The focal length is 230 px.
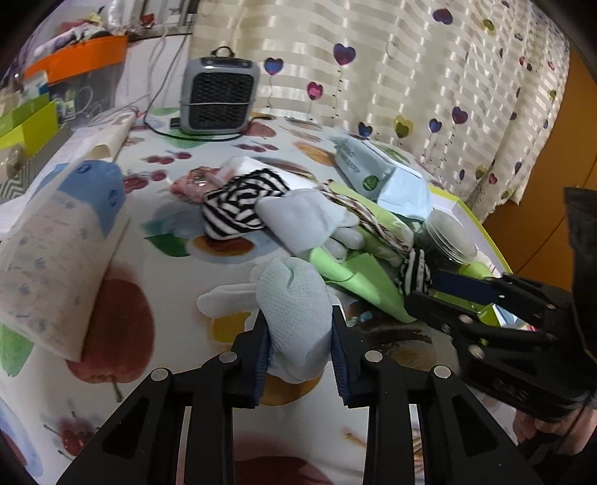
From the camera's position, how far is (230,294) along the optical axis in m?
0.114

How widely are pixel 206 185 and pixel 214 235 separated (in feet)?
0.153

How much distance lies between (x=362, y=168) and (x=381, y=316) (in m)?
0.202

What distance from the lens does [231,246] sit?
0.617ft

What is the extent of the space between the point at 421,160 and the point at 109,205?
78.4 centimetres

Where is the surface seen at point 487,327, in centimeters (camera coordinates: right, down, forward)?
(10.2, 4.0, 8.8)

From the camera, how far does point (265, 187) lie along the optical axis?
0.209 m

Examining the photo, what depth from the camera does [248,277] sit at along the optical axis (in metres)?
0.173

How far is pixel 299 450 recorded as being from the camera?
3.92 inches

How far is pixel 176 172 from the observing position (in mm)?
236

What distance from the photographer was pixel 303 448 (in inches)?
3.96

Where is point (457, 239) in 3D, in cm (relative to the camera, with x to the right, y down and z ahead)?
(16.4, -1.4, 19.6)

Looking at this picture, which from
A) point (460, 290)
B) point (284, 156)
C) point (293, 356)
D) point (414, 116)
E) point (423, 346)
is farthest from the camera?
point (414, 116)

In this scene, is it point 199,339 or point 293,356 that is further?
point 199,339

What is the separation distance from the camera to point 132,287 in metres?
0.137

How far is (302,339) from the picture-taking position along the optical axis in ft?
0.315

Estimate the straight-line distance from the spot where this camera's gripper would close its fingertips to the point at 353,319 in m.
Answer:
0.065

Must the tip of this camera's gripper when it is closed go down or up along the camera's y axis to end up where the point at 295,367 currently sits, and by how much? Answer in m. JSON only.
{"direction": "down", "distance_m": 0.018}

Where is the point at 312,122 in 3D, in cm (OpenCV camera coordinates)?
(3.5, -32.9, 51.3)

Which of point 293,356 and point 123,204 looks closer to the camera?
point 293,356

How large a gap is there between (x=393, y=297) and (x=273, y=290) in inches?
4.60

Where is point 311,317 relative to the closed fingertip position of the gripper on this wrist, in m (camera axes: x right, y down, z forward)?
(0.006, -0.006, -0.032)

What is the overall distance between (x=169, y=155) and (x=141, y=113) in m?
0.256

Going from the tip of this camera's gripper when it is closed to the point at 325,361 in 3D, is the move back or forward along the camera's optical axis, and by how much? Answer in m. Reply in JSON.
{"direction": "back", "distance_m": 0.028}

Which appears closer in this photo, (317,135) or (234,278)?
(234,278)

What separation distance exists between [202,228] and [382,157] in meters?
0.229

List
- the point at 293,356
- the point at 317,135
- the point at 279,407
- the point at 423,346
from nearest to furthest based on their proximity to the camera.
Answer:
the point at 293,356
the point at 279,407
the point at 423,346
the point at 317,135
